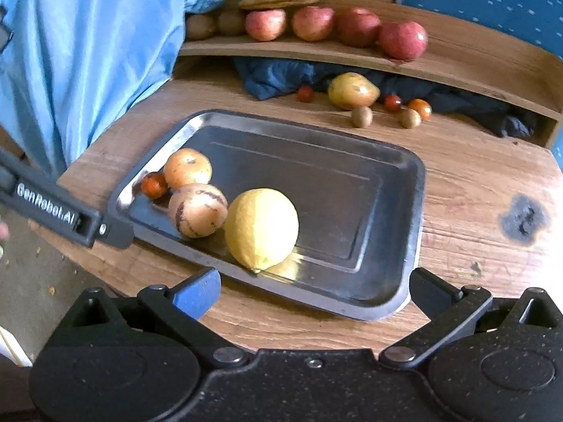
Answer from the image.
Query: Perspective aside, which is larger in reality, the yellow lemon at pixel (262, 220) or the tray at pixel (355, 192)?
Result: tray
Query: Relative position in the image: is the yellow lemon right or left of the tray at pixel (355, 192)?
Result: left
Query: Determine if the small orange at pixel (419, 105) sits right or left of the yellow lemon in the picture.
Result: right
